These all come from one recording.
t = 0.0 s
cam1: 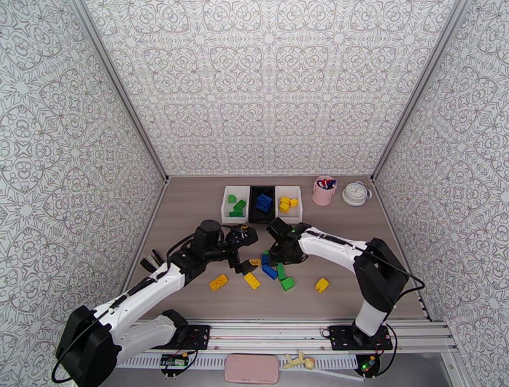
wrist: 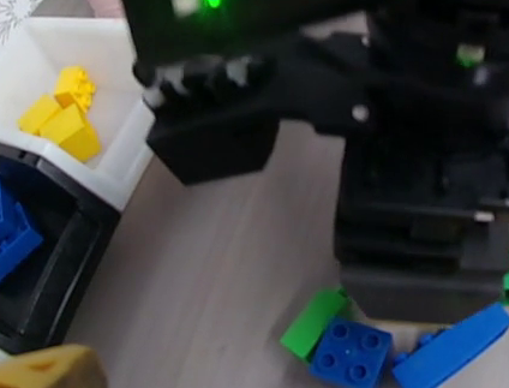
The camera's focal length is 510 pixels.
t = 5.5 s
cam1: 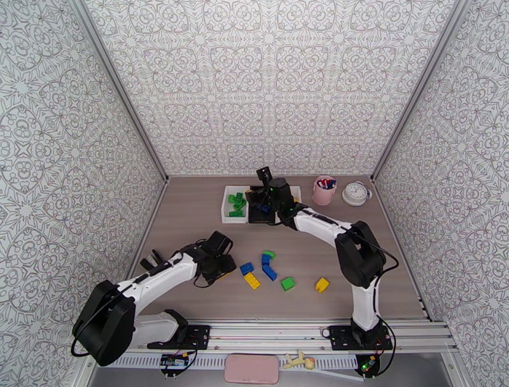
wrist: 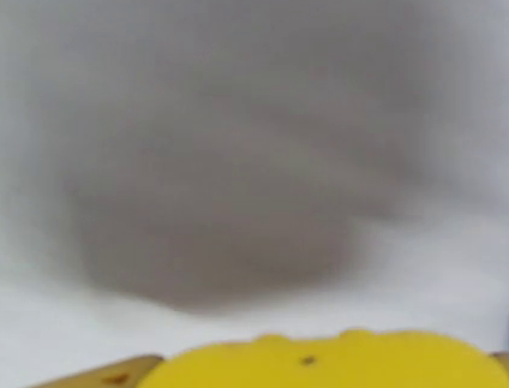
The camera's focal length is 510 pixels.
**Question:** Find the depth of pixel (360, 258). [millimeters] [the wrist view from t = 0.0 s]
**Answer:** 168mm

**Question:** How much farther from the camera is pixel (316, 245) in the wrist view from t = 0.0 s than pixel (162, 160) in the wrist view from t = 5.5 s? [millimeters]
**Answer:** 202mm

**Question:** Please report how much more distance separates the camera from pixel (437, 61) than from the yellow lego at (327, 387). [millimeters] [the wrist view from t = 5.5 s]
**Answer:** 23mm

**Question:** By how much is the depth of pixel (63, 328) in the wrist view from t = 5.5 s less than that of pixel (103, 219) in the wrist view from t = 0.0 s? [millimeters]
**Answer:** 201mm

